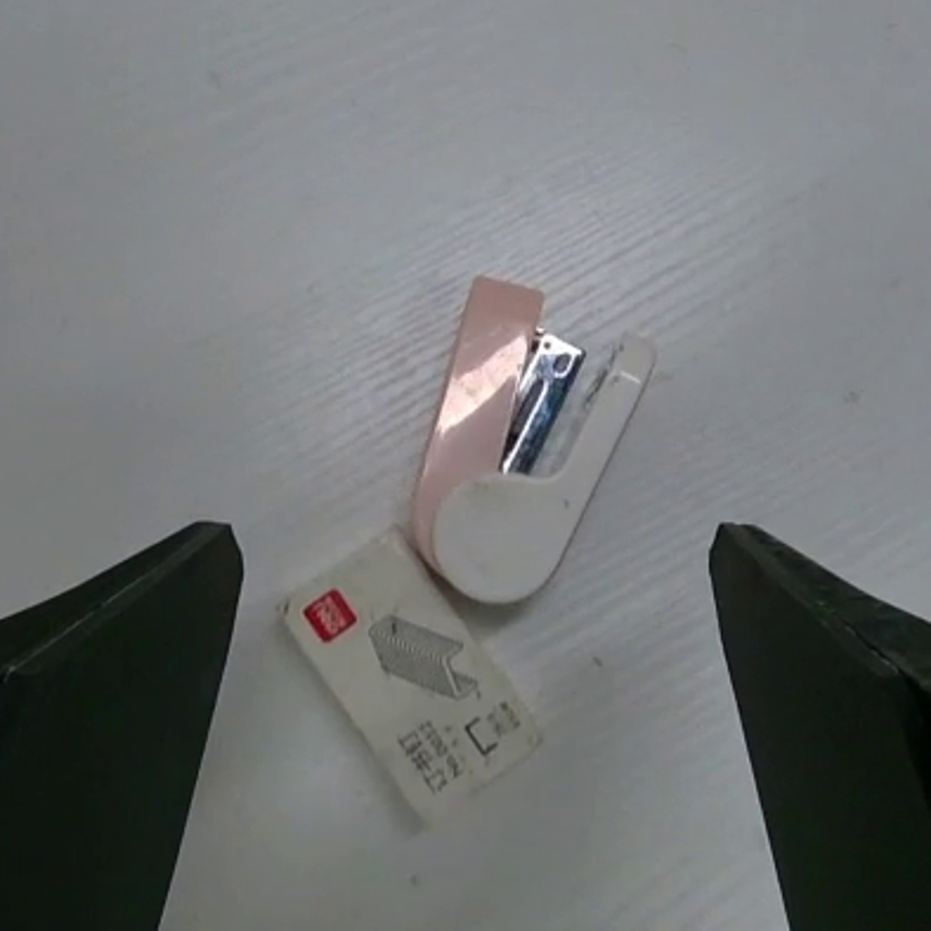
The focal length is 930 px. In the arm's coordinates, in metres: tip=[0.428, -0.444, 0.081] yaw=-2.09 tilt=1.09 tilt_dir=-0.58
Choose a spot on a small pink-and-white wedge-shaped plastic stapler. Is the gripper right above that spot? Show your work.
Small pink-and-white wedge-shaped plastic stapler: pixel (492, 518)
Going straight down, the gripper lands at: (461, 558)
Error right in the image ~ 0.006 m
Error up in the image ~ 0.008 m
Image right, in the arm's axes = (cos(yaw), sin(yaw)) = (cos(-2.09), sin(-2.09)) = (-0.496, -0.868)
Image up, in the arm's axes = (-sin(yaw), cos(yaw)) = (0.868, -0.496)
Move = error right * image right + error up * image up = 0.006 * (-0.496, -0.868) + 0.008 * (0.868, -0.496) = (0.004, -0.009) m
Target = tip + move = (0.428, -0.444) + (0.004, -0.009) = (0.432, -0.453) m
Distance to move = sqrt(0.004**2 + (-0.009)**2) = 0.010 m
Lined up (within 0.02 m)? 0.010 < 0.02, so yes
